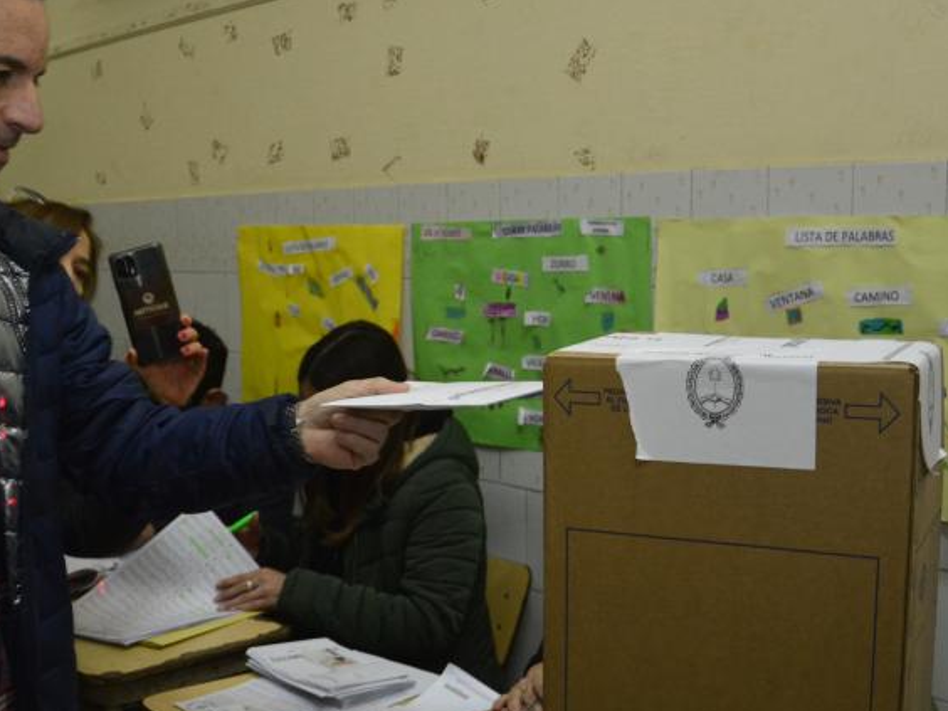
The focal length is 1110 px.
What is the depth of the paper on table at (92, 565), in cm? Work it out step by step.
Edge pixels: (65, 563), (117, 563)
Actual span ≈ 11.5 cm
Apparent span = 117 - 65 = 52 px
Depth = focal length · actual span / apparent span = 1110 · 11.5 / 52 = 245.5 cm
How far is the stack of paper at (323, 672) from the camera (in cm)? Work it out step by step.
Edge pixels: (253, 647), (395, 693)
Actual span ≈ 24.8 cm
Apparent span = √((395 - 253)² + (693 - 647)²) = 149 px
Depth = focal length · actual span / apparent span = 1110 · 24.8 / 149 = 184.8 cm
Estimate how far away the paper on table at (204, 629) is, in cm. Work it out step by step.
Edge pixels: (143, 646), (254, 613)
Actual span ≈ 21.6 cm
Apparent span = √((254 - 143)² + (646 - 613)²) = 116 px
Depth = focal length · actual span / apparent span = 1110 · 21.6 / 116 = 206.7 cm
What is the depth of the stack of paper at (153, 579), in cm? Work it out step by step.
Edge pixels: (78, 637), (229, 529)
Actual span ≈ 37.2 cm
Apparent span = √((229 - 78)² + (637 - 529)²) = 186 px
Depth = focal length · actual span / apparent span = 1110 · 37.2 / 186 = 222.0 cm
